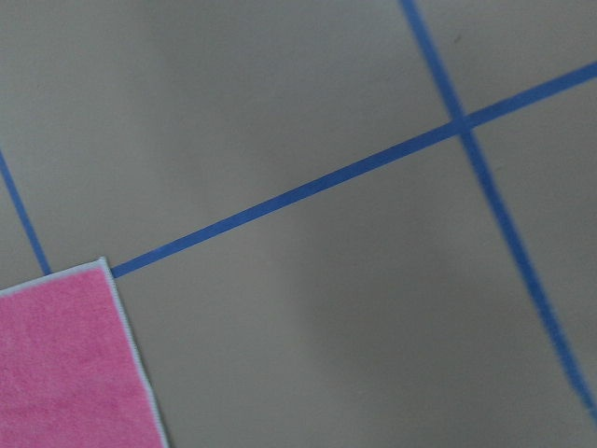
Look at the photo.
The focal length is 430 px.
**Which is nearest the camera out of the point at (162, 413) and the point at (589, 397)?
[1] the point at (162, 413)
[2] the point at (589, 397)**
[2] the point at (589, 397)

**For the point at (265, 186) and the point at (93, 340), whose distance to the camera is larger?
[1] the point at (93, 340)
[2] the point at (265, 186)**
[1] the point at (93, 340)

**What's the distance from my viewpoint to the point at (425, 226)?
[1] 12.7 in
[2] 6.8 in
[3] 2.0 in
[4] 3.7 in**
[1] 12.7 in

